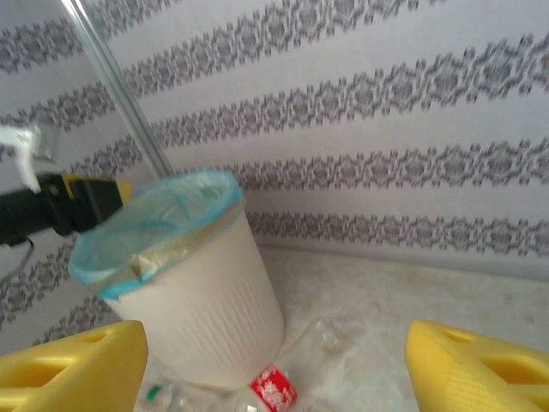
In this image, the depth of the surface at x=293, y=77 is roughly 580 mm.
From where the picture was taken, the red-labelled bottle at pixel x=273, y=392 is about 467 mm away.
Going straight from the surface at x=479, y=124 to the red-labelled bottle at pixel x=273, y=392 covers 476 mm.
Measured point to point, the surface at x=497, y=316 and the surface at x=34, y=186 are 654 mm apart.
